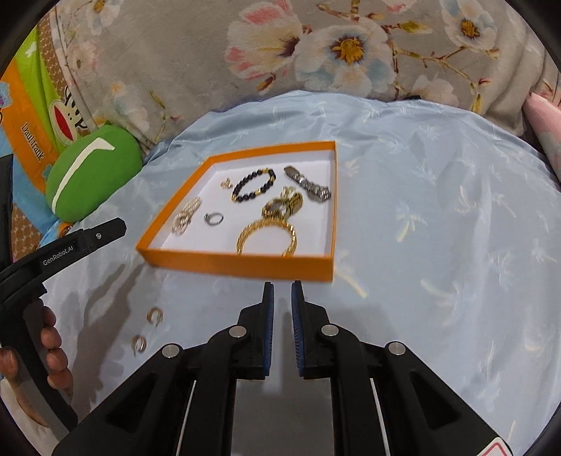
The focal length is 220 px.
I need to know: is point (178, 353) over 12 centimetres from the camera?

No.

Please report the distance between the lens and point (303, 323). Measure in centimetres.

8.5 centimetres.

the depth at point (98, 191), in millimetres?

418 millimetres.

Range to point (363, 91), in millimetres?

380 millimetres.

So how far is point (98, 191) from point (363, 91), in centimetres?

70.5 centimetres.

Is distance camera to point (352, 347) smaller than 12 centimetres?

Yes.

